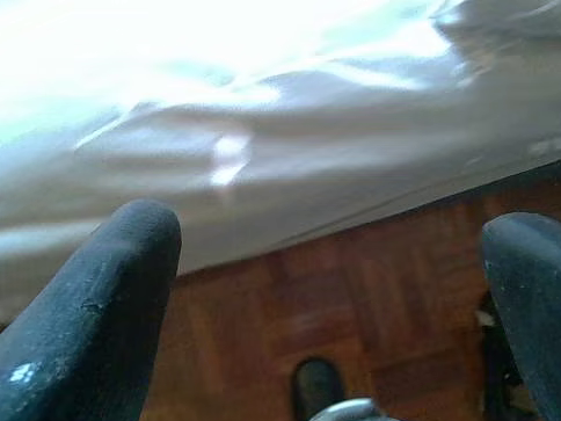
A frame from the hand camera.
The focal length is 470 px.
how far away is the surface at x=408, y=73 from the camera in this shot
0.248 meters
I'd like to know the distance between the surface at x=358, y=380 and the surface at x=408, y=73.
0.531 meters
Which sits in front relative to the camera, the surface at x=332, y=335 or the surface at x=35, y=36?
the surface at x=35, y=36
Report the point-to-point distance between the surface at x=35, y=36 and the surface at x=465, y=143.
0.253 meters
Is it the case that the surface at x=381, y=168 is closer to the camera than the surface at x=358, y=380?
yes
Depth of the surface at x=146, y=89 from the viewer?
0.251 meters
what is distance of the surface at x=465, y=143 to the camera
0.276 meters
